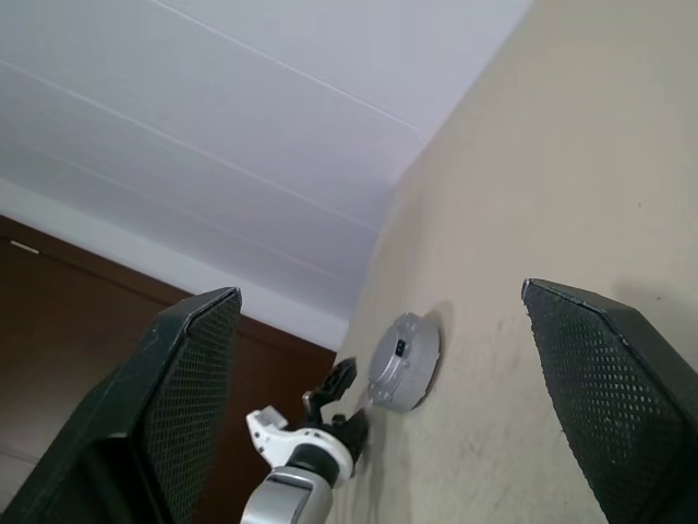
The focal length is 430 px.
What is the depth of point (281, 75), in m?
0.775
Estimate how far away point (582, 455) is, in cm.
7.8
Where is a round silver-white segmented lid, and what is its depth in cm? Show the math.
Pixel: (406, 357)
Edges: (388, 408), (419, 317)
Span in the image = √((419 - 388)² + (408 - 317)²) = 96 px
True span ≈ 8.5 cm
Depth = focal length · true span / span in the image = 430 · 8.5 / 96 = 38.1 cm
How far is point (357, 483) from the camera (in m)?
0.444
